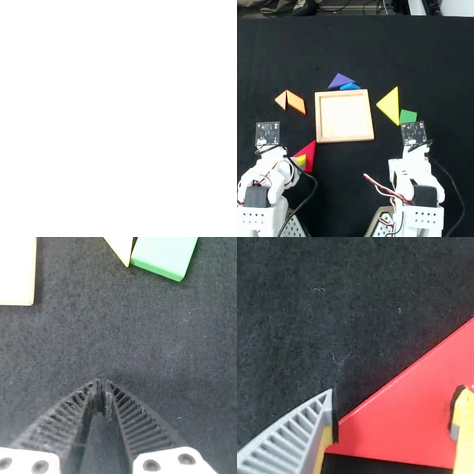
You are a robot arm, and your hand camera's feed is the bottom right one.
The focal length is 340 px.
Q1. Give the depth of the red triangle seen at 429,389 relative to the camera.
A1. 12.8 centimetres.

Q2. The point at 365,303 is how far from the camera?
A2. 14.0 centimetres.

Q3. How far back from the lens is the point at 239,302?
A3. 13.8 centimetres.

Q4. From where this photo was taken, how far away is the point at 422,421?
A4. 12.6 centimetres.

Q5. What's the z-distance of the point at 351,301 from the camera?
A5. 14.0 centimetres.

